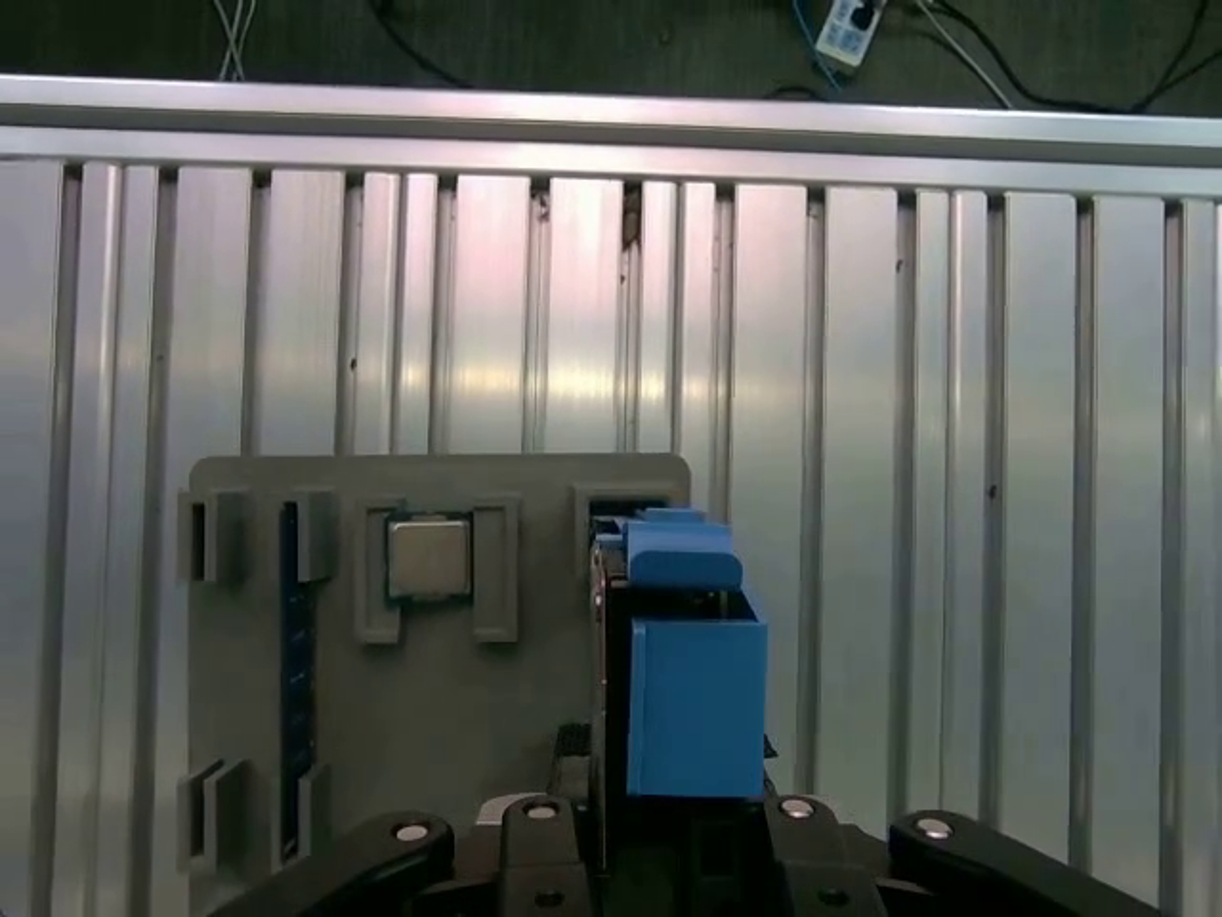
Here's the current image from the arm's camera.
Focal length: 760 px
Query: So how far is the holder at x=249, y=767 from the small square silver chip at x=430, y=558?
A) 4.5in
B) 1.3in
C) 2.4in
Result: A) 4.5in
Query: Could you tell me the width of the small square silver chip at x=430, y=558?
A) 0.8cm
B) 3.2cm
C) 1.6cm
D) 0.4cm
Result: B) 3.2cm
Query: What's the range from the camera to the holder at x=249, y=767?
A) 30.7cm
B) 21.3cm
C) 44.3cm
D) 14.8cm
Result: A) 30.7cm
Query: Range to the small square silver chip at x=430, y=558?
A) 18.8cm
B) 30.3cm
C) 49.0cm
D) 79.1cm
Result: B) 30.3cm
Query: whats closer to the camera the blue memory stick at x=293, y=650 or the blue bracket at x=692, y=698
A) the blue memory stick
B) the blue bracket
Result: B) the blue bracket
